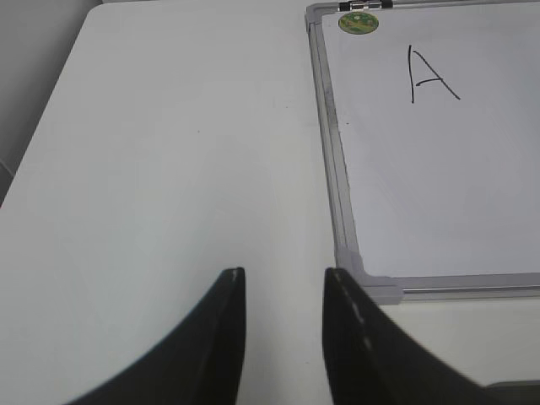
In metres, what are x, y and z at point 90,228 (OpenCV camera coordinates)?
(-0.175, 0.039, 0.408)

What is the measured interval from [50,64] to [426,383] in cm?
65.4

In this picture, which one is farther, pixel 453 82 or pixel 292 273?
pixel 453 82

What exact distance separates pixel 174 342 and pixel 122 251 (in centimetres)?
33.4

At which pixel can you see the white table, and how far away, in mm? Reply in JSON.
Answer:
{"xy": [170, 169], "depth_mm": 449}

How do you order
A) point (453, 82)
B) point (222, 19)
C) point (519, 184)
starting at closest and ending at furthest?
point (519, 184)
point (453, 82)
point (222, 19)

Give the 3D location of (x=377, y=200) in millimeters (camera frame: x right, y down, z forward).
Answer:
(106, 11, 408)

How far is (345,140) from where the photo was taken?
0.457m

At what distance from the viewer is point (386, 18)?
591 millimetres

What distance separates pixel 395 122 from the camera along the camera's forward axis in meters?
0.469

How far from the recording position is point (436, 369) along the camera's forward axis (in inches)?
2.80

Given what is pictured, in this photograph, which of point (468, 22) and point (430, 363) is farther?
point (468, 22)

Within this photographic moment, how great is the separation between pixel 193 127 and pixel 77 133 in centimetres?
13.6

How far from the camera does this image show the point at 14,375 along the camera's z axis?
327 millimetres

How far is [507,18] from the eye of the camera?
576mm

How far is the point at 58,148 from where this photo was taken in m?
0.475

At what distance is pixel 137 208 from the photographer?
1.376 feet

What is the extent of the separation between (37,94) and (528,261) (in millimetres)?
606
